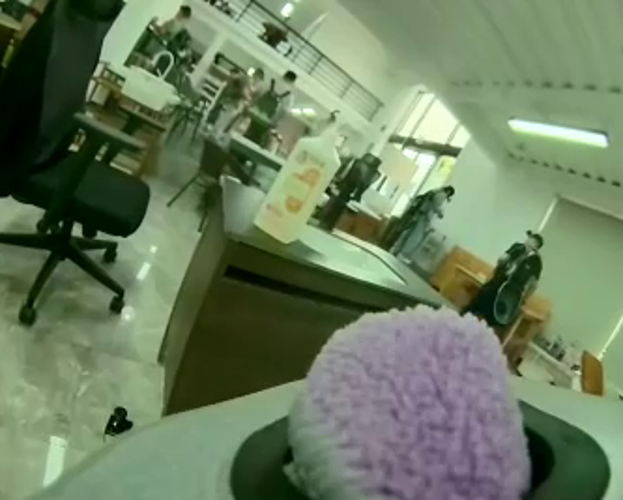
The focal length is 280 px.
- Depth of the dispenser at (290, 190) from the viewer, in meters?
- Its depth is about 0.64 metres.
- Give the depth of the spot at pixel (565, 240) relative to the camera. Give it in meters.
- Approximately 3.19 metres.
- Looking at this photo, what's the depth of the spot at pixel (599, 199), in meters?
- About 2.70 metres.
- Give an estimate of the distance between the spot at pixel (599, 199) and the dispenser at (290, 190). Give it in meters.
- About 4.69 metres apart.
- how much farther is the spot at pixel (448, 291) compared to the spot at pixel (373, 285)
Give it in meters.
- Around 3.49 metres deeper.
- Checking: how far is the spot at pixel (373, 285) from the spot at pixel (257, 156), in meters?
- 2.47 metres or so.
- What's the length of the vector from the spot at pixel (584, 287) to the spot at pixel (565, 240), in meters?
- Around 0.82 metres, point to point.
